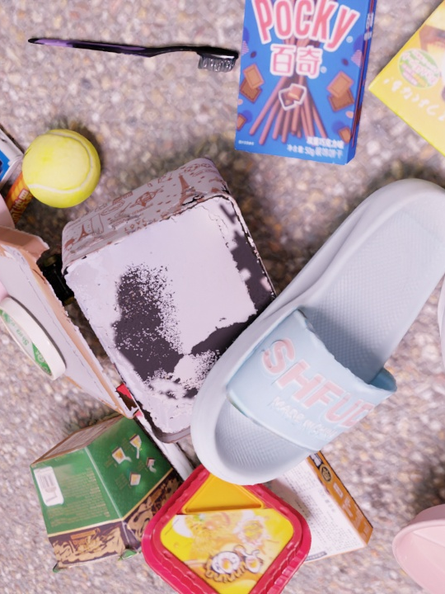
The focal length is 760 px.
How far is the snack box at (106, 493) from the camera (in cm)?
72.3
